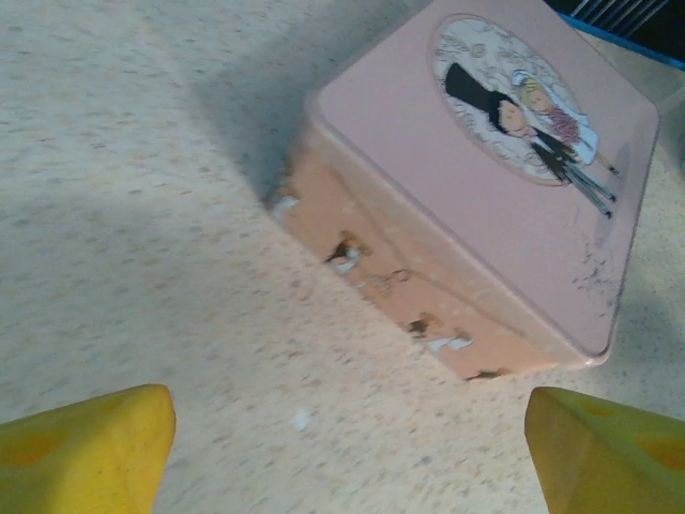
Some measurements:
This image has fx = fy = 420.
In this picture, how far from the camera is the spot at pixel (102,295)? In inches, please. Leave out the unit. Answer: 7.6
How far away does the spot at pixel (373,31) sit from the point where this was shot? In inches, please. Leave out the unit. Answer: 13.8
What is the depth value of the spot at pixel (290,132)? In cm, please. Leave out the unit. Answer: 27.3
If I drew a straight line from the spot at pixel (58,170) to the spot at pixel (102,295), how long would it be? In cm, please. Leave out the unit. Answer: 6.9
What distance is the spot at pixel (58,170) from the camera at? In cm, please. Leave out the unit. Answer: 20.6
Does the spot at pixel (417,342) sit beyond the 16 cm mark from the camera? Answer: Yes
